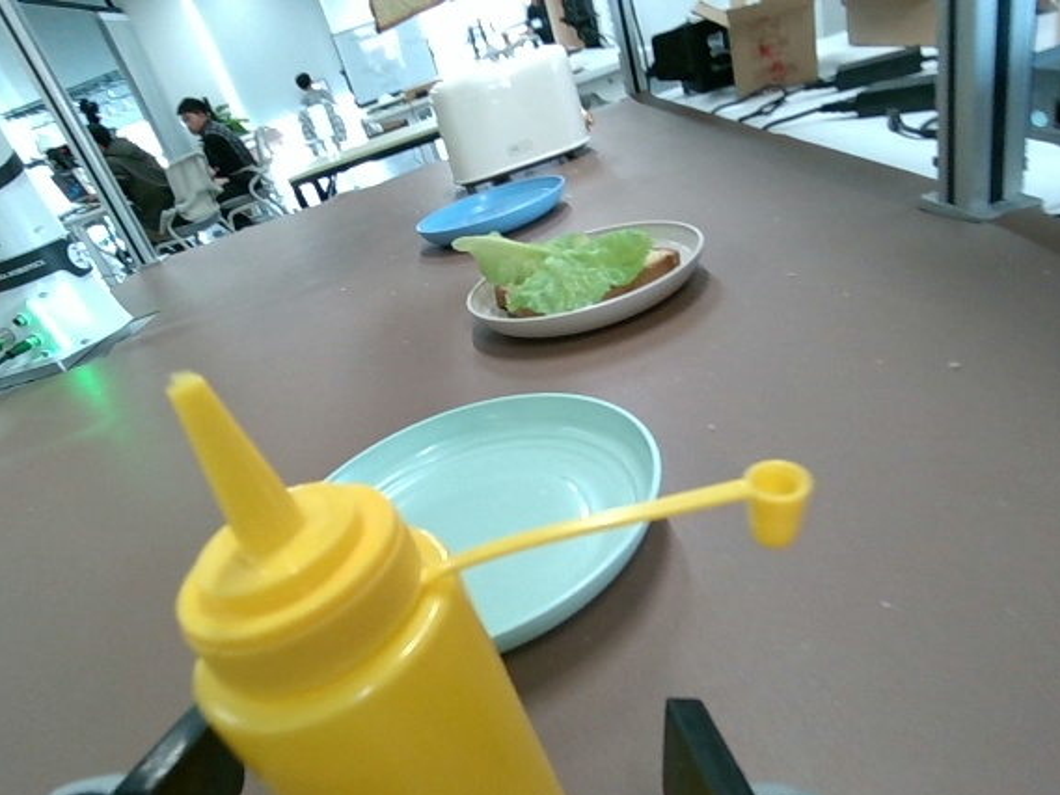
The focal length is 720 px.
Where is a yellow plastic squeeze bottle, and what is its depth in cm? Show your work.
Pixel: (351, 680)
Edge pixels: (213, 724), (467, 594)
Size in the image = √((467 - 213)² + (724 - 594)²) = 285 px
True size ≈ 4.2 cm
Distance = focal length · true size / size in the image = 720 · 4.2 / 285 = 10.6 cm
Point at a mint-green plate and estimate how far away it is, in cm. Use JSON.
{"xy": [489, 470], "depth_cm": 39.8}
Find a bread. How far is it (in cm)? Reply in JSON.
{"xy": [662, 259], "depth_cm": 56.2}
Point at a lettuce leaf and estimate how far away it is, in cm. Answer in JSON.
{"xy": [563, 274], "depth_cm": 54.7}
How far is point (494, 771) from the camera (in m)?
0.122
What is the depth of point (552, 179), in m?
0.948
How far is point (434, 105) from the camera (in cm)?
114.4
